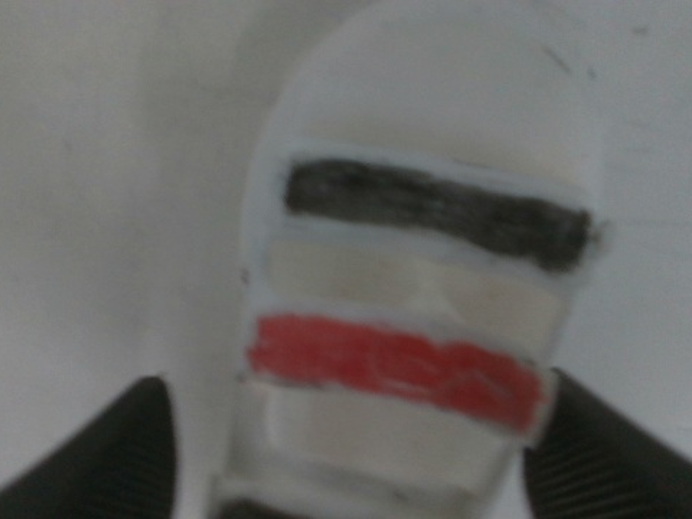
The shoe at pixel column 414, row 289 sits 9.1 cm from the camera.
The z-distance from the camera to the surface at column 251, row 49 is 11.6 cm.
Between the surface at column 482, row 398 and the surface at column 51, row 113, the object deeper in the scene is the surface at column 51, row 113.
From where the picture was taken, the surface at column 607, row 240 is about 12.4 cm away.
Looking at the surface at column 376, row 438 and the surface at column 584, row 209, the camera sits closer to the surface at column 376, row 438.
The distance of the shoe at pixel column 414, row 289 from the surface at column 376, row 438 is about 2.2 cm.
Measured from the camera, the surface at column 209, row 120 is 12.1 cm away.
